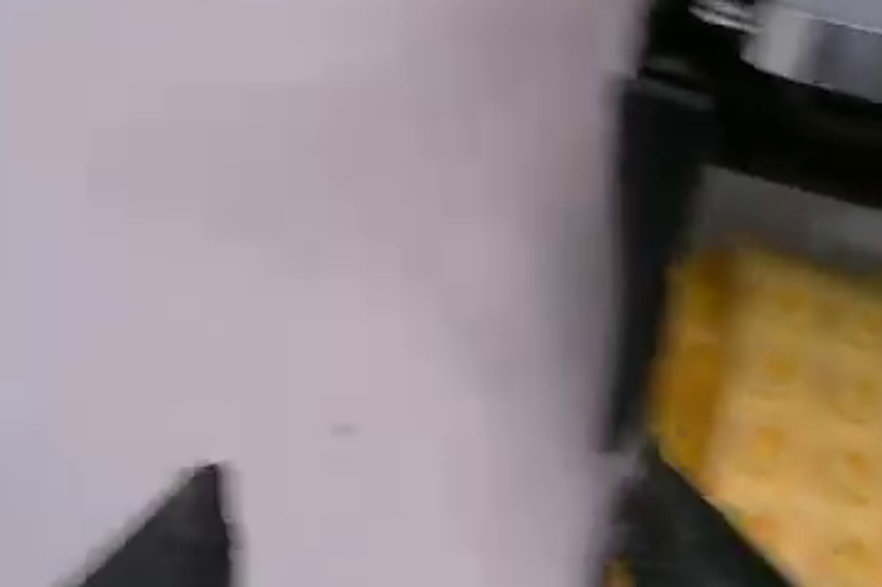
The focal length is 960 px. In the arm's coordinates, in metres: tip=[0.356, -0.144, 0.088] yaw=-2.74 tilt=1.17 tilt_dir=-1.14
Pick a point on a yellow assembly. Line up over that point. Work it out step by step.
Yellow assembly: at (811, 421)
Spot straight below the gripper: below the image
Gap right in the image ≈ 0.072 m
Gap up in the image ≈ 0.051 m
Image right, in the arm's axes = (cos(yaw), sin(yaw)) = (cos(-2.74), sin(-2.74)) = (-0.920, -0.391)
Image up, in the arm's axes = (-sin(yaw), cos(yaw)) = (0.391, -0.920)
Move = gap right × image right + gap up × image up = 0.072 × (-0.920, -0.391) + 0.051 × (0.391, -0.920) = (-0.046, -0.075) m
Target = tip + move = (0.356, -0.144) + (-0.046, -0.075) = (0.310, -0.219) m
Length of the move = √((-0.046)² + (-0.075)²) = 0.088 m
Lined up already (within 0.02 m)? 0.088 ≥ 0.02, so no
